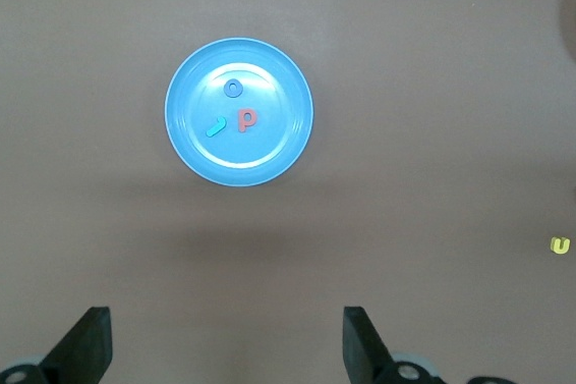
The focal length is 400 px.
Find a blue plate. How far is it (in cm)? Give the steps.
Pixel: (237, 106)
Edges: (165, 112), (312, 112)
Size in the image = 312 − 165 = 147 px
Actual size ≈ 19.7 cm
Depth = focal length × actual size ÷ size in the image = 400 × 19.7 ÷ 147 = 53.6 cm
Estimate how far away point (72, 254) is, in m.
0.570
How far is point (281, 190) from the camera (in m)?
0.566
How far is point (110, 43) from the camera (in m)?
0.526
